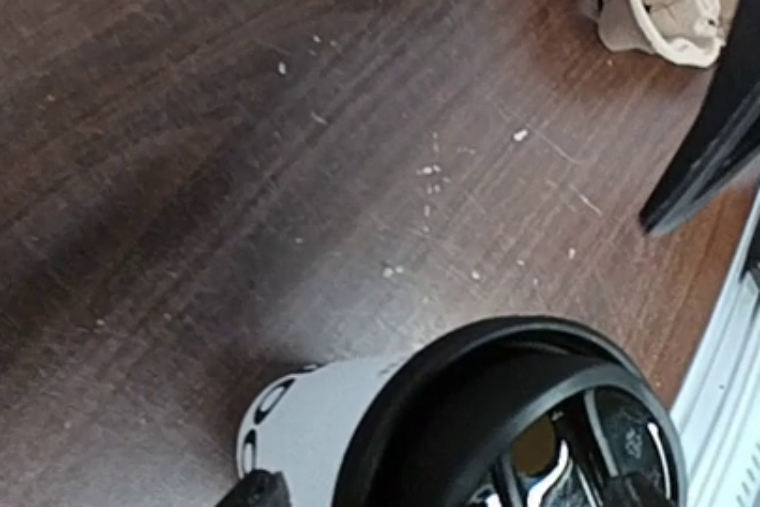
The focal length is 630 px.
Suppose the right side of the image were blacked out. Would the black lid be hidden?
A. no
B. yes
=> B
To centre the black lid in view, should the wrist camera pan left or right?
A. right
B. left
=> A
